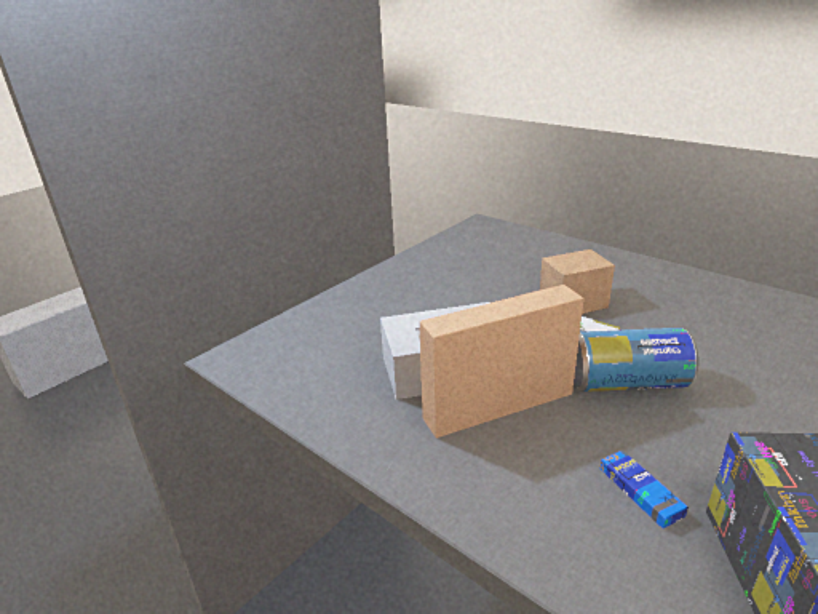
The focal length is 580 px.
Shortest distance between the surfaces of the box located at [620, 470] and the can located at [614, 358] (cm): 8.6
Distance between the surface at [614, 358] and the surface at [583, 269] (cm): 18.7
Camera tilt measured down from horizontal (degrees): 30
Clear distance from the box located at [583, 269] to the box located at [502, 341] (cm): 13.6
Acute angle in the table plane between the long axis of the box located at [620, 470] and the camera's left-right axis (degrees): 65
